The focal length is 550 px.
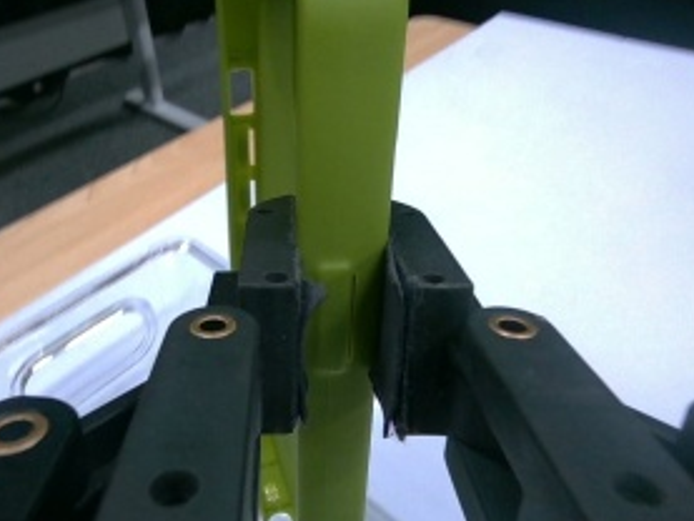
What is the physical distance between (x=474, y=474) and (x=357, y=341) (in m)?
0.029

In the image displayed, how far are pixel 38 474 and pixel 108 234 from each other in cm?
31.2

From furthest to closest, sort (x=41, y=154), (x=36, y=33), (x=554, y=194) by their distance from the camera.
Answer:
1. (x=41, y=154)
2. (x=36, y=33)
3. (x=554, y=194)

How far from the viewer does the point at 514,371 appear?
0.232ft

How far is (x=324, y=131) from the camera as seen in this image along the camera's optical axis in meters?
0.084

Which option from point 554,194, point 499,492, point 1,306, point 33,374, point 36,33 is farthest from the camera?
point 36,33

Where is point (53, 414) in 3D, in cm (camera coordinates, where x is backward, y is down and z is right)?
(-6.1, 1.8, -3.5)

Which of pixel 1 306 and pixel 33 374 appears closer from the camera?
pixel 33 374

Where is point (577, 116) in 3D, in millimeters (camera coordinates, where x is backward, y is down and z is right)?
(-445, -113, 179)

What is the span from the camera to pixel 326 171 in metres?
0.086

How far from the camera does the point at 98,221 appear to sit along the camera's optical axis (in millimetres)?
348

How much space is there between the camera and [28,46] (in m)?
1.430

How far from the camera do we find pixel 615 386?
0.822 feet

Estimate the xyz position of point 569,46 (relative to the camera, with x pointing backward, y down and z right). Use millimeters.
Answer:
(-552, -209, 215)

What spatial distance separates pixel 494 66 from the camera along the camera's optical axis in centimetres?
51.3

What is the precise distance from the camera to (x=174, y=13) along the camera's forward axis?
2199 millimetres

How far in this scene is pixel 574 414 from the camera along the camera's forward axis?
0.064 m

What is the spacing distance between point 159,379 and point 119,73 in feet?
7.387

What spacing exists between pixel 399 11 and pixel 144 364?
212 mm

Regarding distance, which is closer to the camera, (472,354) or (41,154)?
(472,354)

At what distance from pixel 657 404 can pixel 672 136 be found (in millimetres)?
259

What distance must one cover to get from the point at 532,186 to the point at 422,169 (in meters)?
0.072

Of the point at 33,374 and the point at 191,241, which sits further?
the point at 191,241
